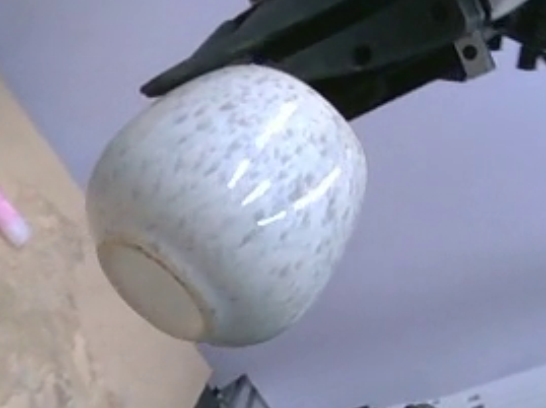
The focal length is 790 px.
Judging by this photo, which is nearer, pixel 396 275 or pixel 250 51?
pixel 250 51

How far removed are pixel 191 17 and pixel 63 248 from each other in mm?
273

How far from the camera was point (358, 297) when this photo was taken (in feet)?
2.662

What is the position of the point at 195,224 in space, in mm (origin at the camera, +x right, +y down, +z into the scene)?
(-25, 7, 256)

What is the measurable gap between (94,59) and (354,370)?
1.362 ft

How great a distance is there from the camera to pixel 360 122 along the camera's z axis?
0.789 metres

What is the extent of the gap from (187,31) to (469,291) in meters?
0.380

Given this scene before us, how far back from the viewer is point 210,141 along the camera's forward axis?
10.43 inches

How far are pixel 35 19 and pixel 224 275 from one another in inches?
24.57

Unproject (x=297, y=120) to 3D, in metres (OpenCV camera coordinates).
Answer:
(0.008, -0.028, 0.282)

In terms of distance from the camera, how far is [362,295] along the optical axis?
81.1 cm

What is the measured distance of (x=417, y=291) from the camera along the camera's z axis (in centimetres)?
80.6

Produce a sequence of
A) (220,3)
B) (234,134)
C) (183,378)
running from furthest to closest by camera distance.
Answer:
(220,3)
(183,378)
(234,134)

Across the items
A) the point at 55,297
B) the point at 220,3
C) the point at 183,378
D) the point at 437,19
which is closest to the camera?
the point at 437,19

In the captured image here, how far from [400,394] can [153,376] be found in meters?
0.290

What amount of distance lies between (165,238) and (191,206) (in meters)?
0.014

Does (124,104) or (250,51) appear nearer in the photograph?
(250,51)

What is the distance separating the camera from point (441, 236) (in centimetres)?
79.6

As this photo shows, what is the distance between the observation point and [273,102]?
28.3cm

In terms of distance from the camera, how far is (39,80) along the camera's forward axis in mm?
810

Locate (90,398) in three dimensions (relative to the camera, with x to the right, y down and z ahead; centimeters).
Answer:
(-13.1, 13.9, 54.7)

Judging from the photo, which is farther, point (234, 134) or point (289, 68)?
point (289, 68)

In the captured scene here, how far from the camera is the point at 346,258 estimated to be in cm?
80.7
